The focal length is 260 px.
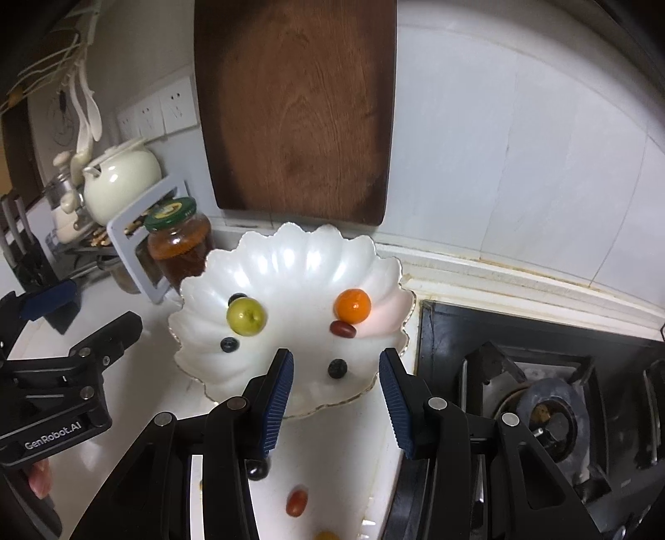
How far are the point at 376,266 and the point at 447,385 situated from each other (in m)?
0.176

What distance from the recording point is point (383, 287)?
32.3cm

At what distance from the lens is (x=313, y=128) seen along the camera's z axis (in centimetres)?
25.7

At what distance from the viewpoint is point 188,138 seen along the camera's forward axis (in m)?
0.326

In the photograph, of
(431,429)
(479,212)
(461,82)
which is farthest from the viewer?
(479,212)

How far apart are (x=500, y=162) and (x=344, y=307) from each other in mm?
270

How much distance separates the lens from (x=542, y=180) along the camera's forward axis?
0.763ft

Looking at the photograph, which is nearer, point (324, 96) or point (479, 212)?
point (324, 96)

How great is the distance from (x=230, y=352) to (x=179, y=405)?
0.097 metres

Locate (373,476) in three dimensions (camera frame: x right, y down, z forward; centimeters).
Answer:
(3.6, 18.2, 19.3)

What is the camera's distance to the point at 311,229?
1.291 ft

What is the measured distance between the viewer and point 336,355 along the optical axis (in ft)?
0.941

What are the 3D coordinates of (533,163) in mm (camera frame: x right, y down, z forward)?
(248, -154, 224)

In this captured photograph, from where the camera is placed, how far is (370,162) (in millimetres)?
269

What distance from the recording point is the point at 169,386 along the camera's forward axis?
0.258m

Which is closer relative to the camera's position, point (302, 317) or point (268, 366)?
point (268, 366)

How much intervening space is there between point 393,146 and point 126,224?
1.235 feet
